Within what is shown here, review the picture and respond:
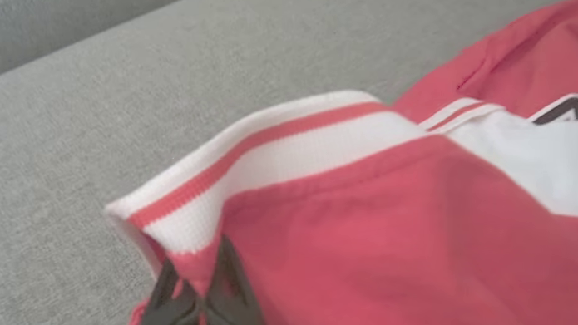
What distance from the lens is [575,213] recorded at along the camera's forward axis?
14.1cm

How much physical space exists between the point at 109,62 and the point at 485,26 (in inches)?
8.89

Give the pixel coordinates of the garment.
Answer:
(417, 268)

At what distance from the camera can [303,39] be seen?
256mm

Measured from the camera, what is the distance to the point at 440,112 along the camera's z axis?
0.197 m

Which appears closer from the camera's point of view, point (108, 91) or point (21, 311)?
point (21, 311)

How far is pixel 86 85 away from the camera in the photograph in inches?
8.59

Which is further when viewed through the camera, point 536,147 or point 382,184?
point 536,147

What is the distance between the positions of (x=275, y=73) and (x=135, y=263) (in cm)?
13.2

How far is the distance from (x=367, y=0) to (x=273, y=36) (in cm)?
7.3

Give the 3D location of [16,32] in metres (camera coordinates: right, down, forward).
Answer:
(-0.240, -0.119, 0.332)

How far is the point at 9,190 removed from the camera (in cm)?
16.4

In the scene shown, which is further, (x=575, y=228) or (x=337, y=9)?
(x=337, y=9)

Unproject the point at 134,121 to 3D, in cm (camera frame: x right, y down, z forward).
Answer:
(-7.8, -2.2, 20.0)

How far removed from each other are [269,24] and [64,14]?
0.220 m

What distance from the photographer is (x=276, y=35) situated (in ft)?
0.845

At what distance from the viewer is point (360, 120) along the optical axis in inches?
4.54

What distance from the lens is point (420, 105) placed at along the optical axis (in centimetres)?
20.6
